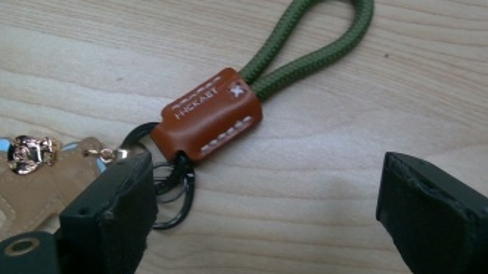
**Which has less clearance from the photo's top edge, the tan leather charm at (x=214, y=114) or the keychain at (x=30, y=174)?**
the tan leather charm

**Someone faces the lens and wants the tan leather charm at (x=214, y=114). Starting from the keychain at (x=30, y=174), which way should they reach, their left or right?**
left

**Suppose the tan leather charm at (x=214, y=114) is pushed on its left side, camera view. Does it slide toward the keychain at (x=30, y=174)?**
no

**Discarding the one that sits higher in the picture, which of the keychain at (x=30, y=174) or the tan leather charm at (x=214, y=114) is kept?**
the keychain

